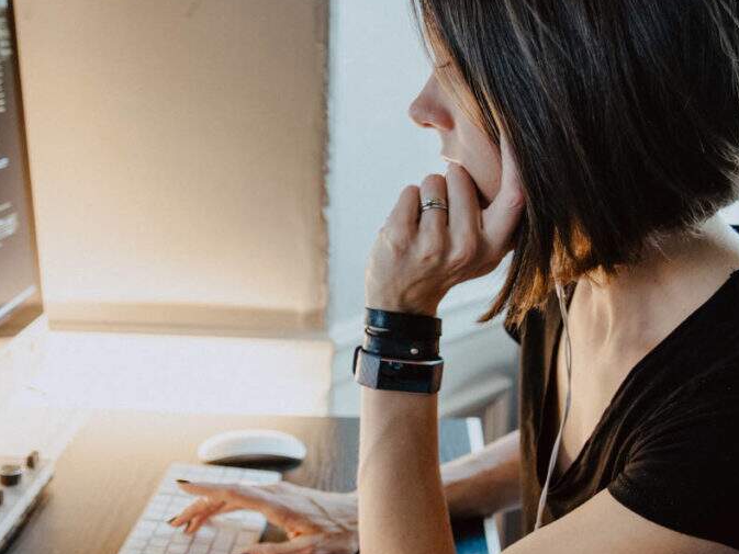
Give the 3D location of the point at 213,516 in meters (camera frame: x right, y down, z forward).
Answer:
(-0.17, 0.26, 1.01)

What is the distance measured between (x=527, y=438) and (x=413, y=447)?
245mm

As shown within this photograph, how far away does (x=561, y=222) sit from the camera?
2.91 ft

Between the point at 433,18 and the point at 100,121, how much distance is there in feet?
2.07

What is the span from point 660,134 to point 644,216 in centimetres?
9

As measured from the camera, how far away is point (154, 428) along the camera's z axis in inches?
50.0

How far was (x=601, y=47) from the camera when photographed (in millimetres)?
793

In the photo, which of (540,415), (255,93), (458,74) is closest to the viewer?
(458,74)

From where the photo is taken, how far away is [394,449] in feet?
2.98

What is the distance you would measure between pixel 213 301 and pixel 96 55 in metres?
0.39

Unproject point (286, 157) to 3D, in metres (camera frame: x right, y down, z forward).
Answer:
(-0.12, -0.17, 1.33)

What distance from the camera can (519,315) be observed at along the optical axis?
1.04m

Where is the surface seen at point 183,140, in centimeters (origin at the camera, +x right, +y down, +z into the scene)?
(-27, -20, 132)

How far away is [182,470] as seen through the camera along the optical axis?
3.70ft

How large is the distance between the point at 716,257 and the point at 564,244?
147 mm

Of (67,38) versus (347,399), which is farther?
(347,399)

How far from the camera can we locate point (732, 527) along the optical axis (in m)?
0.74

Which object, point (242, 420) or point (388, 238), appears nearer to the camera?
point (388, 238)

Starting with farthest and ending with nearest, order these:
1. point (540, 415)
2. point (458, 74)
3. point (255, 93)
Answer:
point (255, 93) > point (540, 415) > point (458, 74)

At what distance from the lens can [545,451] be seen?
3.52 feet

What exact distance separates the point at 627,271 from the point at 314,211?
0.54 metres

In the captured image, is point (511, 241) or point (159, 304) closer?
point (511, 241)

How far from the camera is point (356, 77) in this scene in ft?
4.49
